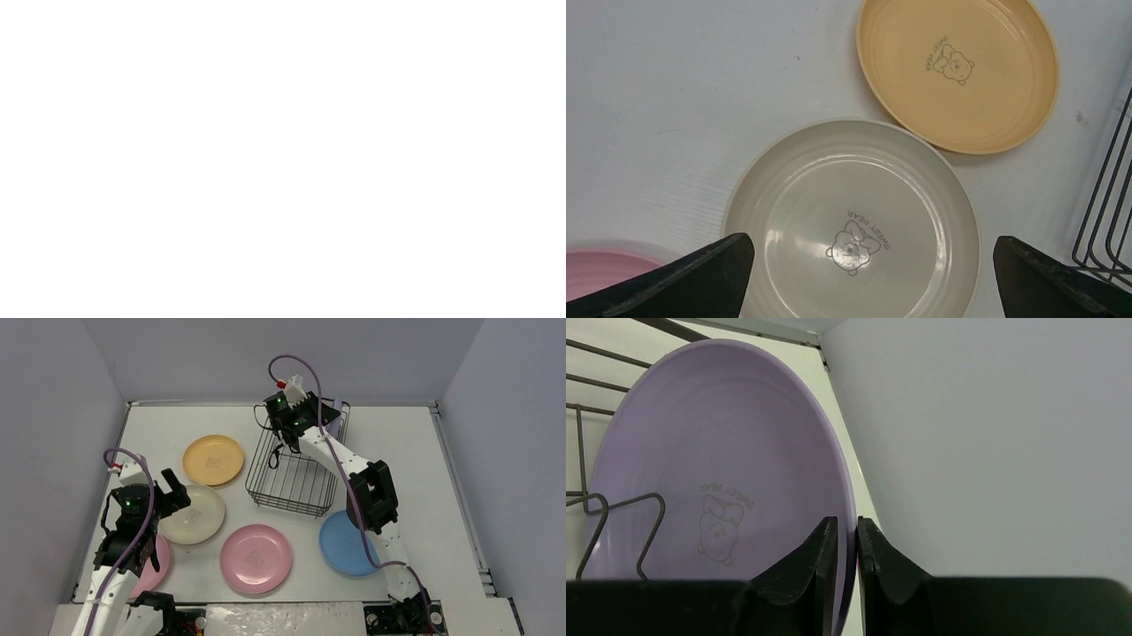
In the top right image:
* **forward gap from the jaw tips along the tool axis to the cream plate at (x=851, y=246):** 9.3 cm
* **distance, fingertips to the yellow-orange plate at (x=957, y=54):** 29.8 cm
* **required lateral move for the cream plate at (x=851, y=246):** Left
